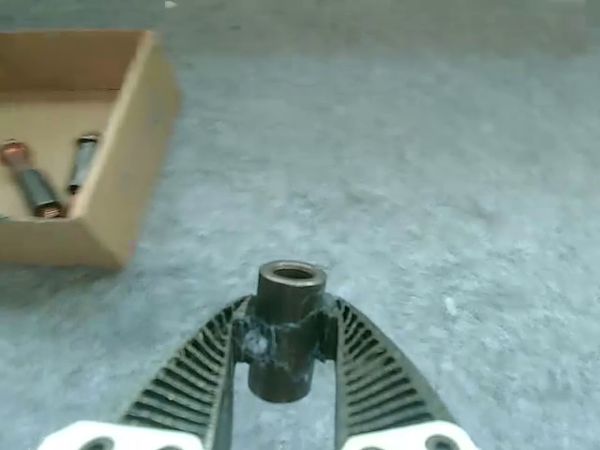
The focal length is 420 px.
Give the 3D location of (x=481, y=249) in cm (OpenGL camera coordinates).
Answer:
(9.3, -1.3, -23.0)

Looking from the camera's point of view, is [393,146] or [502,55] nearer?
[393,146]

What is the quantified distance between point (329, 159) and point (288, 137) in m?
0.04

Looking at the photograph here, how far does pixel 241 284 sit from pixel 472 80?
0.22 meters

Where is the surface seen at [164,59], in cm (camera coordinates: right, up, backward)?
(-9.9, 11.2, -28.7)

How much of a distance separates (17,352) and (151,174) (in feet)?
0.39

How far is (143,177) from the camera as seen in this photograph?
255mm

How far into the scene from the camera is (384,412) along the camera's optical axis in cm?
8.0

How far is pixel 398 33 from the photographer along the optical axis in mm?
340

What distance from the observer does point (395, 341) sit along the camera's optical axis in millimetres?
205

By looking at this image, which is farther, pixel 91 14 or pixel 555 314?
pixel 91 14

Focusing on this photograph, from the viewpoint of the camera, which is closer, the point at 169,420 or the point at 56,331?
the point at 169,420

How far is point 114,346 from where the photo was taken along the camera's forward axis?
211 millimetres

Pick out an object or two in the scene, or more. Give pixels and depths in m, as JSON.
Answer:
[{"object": "dark sleeve", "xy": [286, 328], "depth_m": 0.104}, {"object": "box", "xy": [121, 159], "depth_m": 0.230}]

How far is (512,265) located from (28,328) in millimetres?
255

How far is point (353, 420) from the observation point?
0.259ft

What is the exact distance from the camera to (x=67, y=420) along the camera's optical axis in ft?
0.63

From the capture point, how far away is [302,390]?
111 mm
